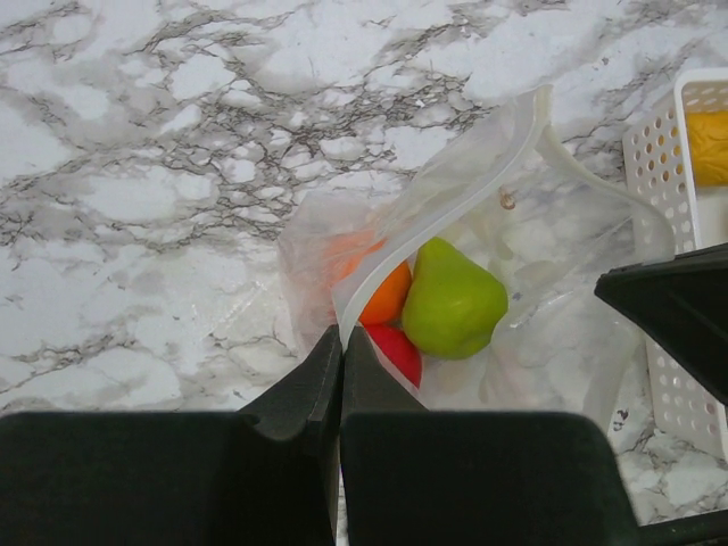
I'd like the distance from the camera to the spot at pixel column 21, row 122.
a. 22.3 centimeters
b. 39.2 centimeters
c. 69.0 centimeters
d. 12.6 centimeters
b
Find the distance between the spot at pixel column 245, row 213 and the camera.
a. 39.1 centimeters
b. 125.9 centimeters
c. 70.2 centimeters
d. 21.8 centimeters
a
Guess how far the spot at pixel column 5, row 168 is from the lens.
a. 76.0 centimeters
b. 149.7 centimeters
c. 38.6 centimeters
c
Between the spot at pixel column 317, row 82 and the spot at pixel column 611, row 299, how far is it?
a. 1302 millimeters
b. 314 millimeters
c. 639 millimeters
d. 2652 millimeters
b
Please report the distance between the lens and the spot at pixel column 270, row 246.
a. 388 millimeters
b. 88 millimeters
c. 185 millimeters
a
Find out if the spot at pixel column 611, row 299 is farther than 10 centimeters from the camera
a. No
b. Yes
b
